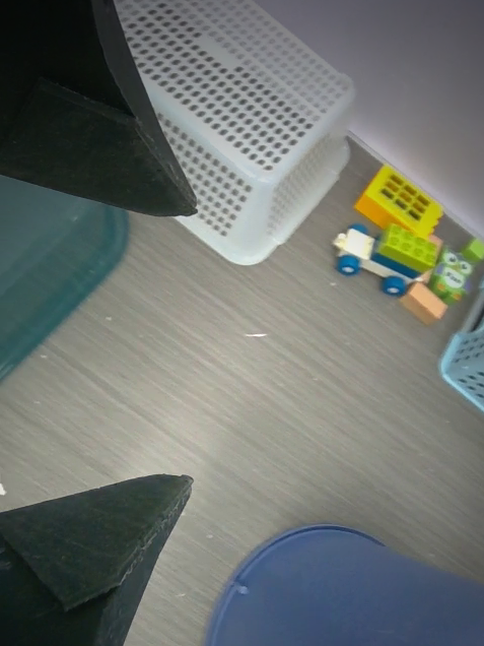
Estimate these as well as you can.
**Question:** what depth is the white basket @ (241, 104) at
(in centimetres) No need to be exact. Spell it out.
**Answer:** forty-seven centimetres

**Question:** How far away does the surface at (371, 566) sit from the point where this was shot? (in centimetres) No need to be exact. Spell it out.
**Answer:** thirty centimetres

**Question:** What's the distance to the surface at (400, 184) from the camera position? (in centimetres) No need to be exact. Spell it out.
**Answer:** fifty-eight centimetres

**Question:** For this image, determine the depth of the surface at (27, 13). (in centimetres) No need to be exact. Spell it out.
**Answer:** six centimetres

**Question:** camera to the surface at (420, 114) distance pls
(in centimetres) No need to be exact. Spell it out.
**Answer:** fifty-eight centimetres

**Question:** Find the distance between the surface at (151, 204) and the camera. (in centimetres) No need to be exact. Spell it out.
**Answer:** fourteen centimetres

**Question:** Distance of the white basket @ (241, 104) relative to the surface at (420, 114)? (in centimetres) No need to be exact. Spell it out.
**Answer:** twenty-six centimetres

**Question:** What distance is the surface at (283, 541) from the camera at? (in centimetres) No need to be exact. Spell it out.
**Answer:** forty-one centimetres

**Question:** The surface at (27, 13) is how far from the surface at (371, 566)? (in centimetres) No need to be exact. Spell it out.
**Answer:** thirty-five centimetres

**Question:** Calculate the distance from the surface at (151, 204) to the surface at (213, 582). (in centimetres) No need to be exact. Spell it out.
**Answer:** thirty-eight centimetres

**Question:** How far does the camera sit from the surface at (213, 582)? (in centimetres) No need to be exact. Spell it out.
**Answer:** forty centimetres

